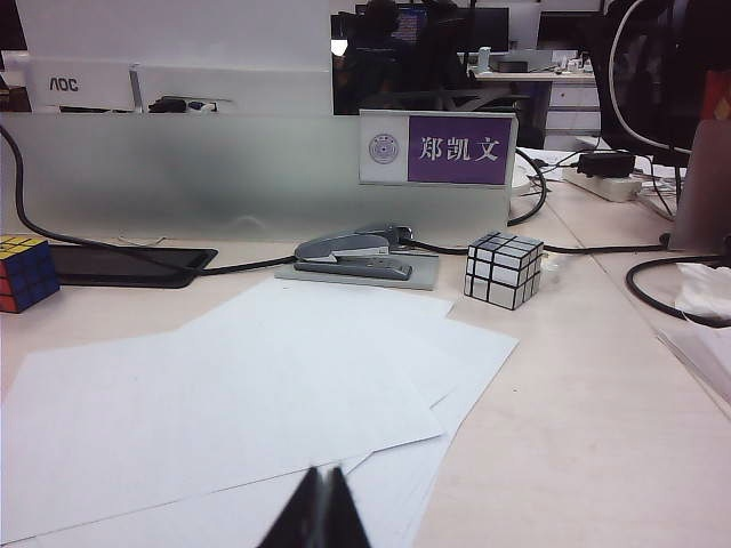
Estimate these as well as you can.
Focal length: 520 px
- Which is further off, the spot at (557, 215) or the spot at (247, 281)? Answer in a sentence.
- The spot at (557, 215) is further.
- Which is further off, the spot at (296, 23) or the spot at (501, 114)? Answer in a sentence.
- The spot at (296, 23) is further.
- Which is further off, the spot at (109, 490) or the spot at (649, 42)? Answer in a sentence.
- The spot at (649, 42) is further.
- depth of the spot at (115, 292)
(Unit: cm) Answer in a sentence.
- The depth is 55.9 centimetres.
- How far is the spot at (109, 490) located from the spot at (501, 114)? (Unit: cm) Tell me briefly.
- About 52.7 centimetres.
- Estimate the real-world distance between the spot at (649, 42) and the spot at (557, 215). (Unit: cm) Tell me briefly.
- Around 29.6 centimetres, point to point.
